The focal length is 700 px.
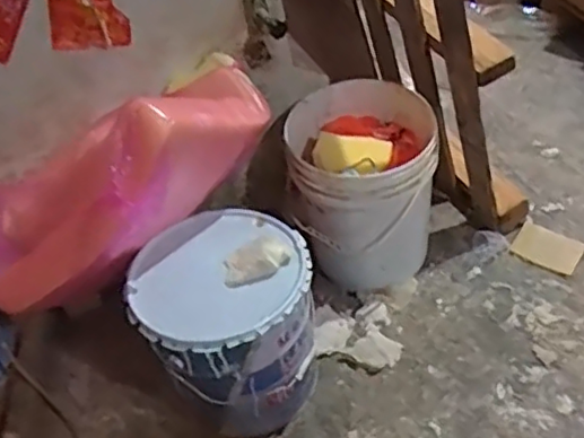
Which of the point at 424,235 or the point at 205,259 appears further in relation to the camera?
the point at 424,235

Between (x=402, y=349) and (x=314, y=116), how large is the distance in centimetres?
51.7

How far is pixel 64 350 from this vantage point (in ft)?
5.42

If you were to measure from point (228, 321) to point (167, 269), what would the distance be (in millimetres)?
160

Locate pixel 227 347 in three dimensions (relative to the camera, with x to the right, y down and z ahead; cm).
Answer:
(-9.8, 19.9, 109.7)

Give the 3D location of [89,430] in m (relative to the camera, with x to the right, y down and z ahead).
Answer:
(-0.388, 0.413, 1.408)

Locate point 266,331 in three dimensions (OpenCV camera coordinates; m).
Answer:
(-0.040, 0.180, 1.125)

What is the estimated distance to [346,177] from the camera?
1.31 meters

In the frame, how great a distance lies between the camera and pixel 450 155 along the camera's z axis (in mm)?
1567

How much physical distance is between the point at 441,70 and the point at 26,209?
0.81 meters

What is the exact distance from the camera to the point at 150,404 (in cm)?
143.1

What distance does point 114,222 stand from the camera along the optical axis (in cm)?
110.8

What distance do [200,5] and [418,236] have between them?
0.64 metres

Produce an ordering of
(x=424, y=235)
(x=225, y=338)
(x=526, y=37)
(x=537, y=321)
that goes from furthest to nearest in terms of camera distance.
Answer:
(x=526, y=37) > (x=424, y=235) > (x=537, y=321) > (x=225, y=338)

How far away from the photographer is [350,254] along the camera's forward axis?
1.42m

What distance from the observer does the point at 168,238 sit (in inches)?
49.79

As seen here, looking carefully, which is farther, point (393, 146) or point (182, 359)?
point (393, 146)

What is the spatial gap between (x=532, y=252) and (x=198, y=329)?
816mm

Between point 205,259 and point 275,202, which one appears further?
point 275,202

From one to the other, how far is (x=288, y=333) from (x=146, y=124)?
40.7 cm

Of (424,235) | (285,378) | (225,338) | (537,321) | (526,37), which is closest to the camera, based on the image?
(225,338)

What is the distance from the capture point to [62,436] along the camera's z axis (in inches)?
54.68

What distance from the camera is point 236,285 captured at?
3.846ft
